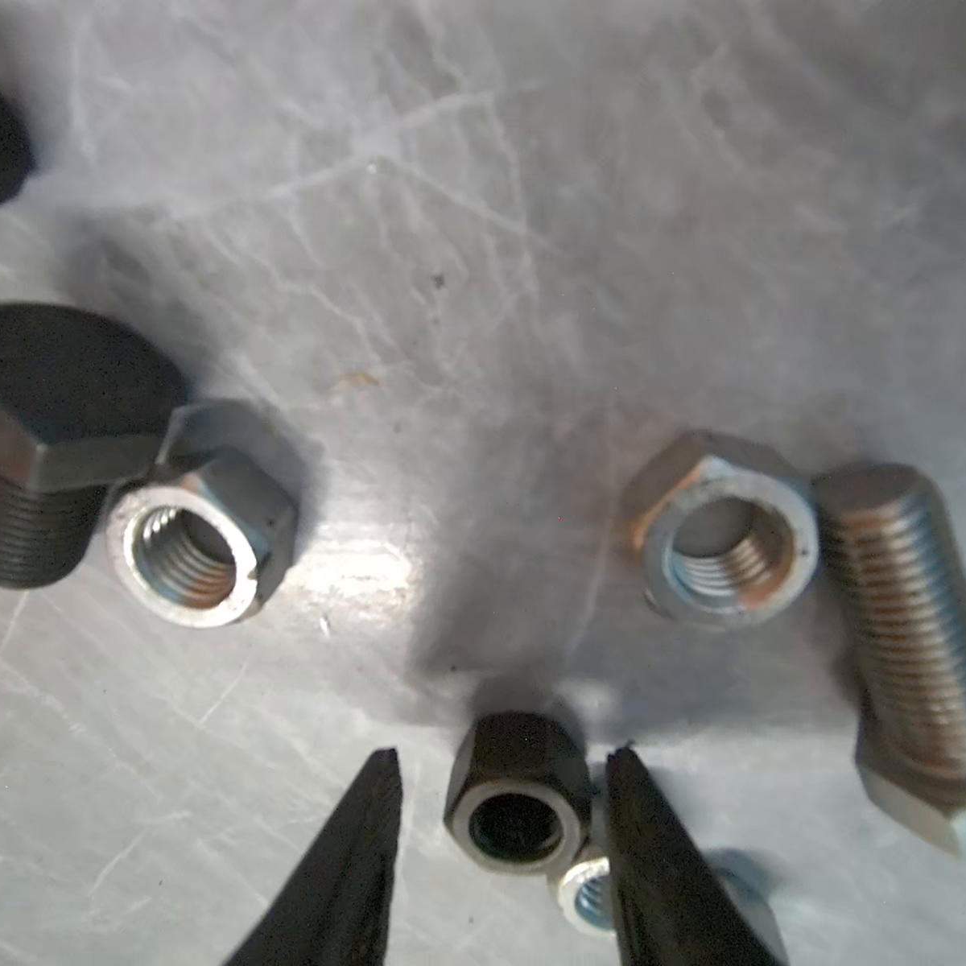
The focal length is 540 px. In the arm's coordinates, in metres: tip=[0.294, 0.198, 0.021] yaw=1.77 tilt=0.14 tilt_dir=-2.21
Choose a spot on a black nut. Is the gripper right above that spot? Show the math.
Black nut: pixel (516, 807)
Spot straight below the gripper: (508, 782)
Error right in the image ≈ 0.002 m
Error up in the image ≈ -0.007 m
Image right, in the arm's axes = (cos(yaw), sin(yaw)) = (cos(1.77), sin(1.77)) = (-0.198, 0.980)
Image up, in the arm's axes = (-sin(yaw), cos(yaw)) = (-0.980, -0.198)
Move = error right × image right + error up × image up = 0.002 × (-0.198, 0.980) + (-0.007) × (-0.980, -0.198) = (0.006, 0.003) m
New position = tip + move = (0.294, 0.198) + (0.006, 0.003) = (0.300, 0.201) m
Length of the move = √(0.006² + 0.003²) = 0.007 m
Lined up (within 0.02 m)? 0.007 < 0.02, so yes
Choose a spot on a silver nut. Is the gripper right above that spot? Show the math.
Silver nut: pixel (200, 575)
Spot straight below the gripper: (508, 782)
Error right in the image ≈ -0.052 m
Error up in the image ≈ 0.035 m
Image right, in the arm's axes = (cos(yaw), sin(yaw)) = (cos(1.77), sin(1.77)) = (-0.198, 0.980)
Image up, in the arm's axes = (-sin(yaw), cos(yaw)) = (-0.980, -0.198)
Move = error right × image right + error up × image up = -0.052 × (-0.198, 0.980) + 0.035 × (-0.980, -0.198) = (-0.024, -0.058) m
New position = tip + move = (0.294, 0.198) + (-0.024, -0.058) = (0.270, 0.140) m
Length of the move = √((-0.024)² + (-0.058)²) = 0.063 m
Lined up (within 0.02 m)? 0.063 ≥ 0.02, so no
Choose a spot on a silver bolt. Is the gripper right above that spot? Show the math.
Silver bolt: pixel (956, 742)
Spot straight below the gripper: (508, 782)
Error right in the image ≈ 0.064 m
Error up in the image ≈ 0.022 m
Image right, in the arm's axes = (cos(yaw), sin(yaw)) = (cos(1.77), sin(1.77)) = (-0.198, 0.980)
Image up, in the arm's axes = (-sin(yaw), cos(yaw)) = (-0.980, -0.198)
Move = error right × image right + error up × image up = 0.064 × (-0.198, 0.980) + 0.022 × (-0.980, -0.198) = (-0.034, 0.058) m
New position = tip + move = (0.294, 0.198) + (-0.034, 0.058) = (0.260, 0.256) m
Length of the move = √((-0.034)² + 0.058²) = 0.067 m
Lined up (within 0.02 m)? 0.067 ≥ 0.02, so no
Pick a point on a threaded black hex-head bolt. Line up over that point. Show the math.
Threaded black hex-head bolt: pixel (55, 390)
Spot straight below the gripper: (508, 782)
Error right in the image ≈ -0.056 m
Error up in the image ≈ 0.066 m
Image right, in the arm's axes = (cos(yaw), sin(yaw)) = (cos(1.77), sin(1.77)) = (-0.198, 0.980)
Image up, in the arm's axes = (-sin(yaw), cos(yaw)) = (-0.980, -0.198)
Move = error right × image right + error up × image up = -0.056 × (-0.198, 0.980) + 0.066 × (-0.980, -0.198) = (-0.054, -0.068) m
New position = tip + move = (0.294, 0.198) + (-0.054, -0.068) = (0.240, 0.130) m
Length of the move = √((-0.054)² + (-0.068)²) = 0.087 m
Lined up before the move (within 0.02 m)? 0.087 ≥ 0.02, so no
